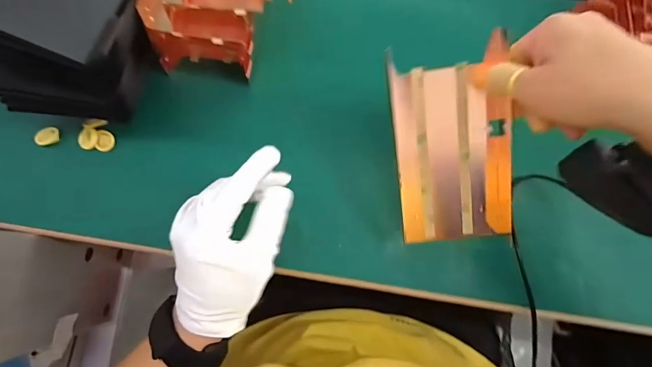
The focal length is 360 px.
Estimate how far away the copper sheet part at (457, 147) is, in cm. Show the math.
Endpoints: (446, 66), (463, 238)
Real size ≈ 13.9 cm
Size in the image = √((463 − 446)² + (238 − 66)²) = 173 px
Distance from the camera = focal length × real size / size in the image = 360 × 13.9 / 173 = 28.9 cm
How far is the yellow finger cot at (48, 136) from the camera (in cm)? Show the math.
Endpoints: (33, 137), (60, 137)
Real size ≈ 2.5 cm
Size in the image = 60 − 33 = 27 px
Distance from the camera = focal length × real size / size in the image = 360 × 2.5 / 27 = 33.3 cm
